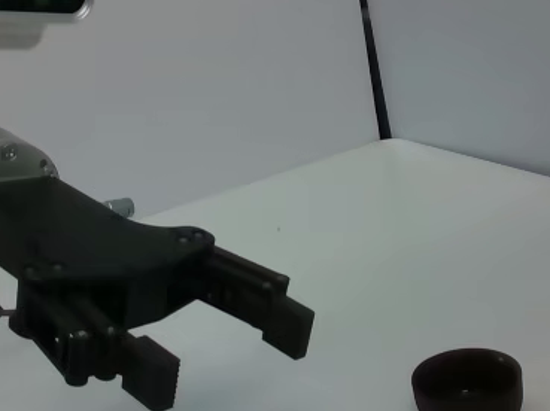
The spot at column 309, row 121 is how far from the camera?
Approx. 91.4 cm.

Out of the spot at column 160, row 283 and the spot at column 331, row 350, which one is the farther away?
The spot at column 331, row 350.

closest to cam between the spot at column 432, row 374 and the spot at column 437, row 32?
The spot at column 432, row 374.

Camera distance of the spot at column 352, row 67?
Approx. 91.7 cm.

How much distance separates the camera from the spot at column 119, row 192?
Approx. 85.5 cm.

